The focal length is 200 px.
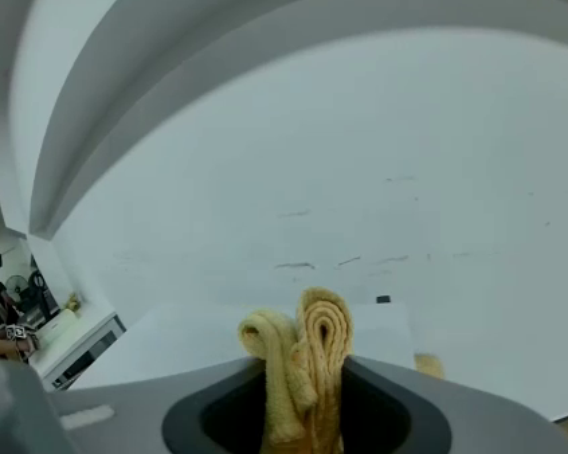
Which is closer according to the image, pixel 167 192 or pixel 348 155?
pixel 348 155

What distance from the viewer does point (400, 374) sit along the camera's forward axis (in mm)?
63

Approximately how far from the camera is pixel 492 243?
22.2cm

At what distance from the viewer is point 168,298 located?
0.606 metres

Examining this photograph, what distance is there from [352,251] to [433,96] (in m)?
0.266

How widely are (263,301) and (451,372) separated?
485mm

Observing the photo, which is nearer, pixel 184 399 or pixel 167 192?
pixel 184 399

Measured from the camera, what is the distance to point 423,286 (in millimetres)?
288

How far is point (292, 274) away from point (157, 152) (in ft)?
1.352

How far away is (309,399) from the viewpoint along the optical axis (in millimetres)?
68

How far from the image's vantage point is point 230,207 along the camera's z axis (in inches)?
15.64

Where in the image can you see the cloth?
(308,344)

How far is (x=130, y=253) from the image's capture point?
620 millimetres

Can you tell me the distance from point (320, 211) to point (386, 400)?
0.292m

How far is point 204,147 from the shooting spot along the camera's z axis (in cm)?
38.2

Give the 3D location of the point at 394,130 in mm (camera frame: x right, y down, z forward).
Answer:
(148, -139, 250)

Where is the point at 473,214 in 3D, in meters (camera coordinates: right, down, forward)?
(0.278, -0.030, 0.228)

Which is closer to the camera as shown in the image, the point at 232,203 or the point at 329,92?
the point at 329,92
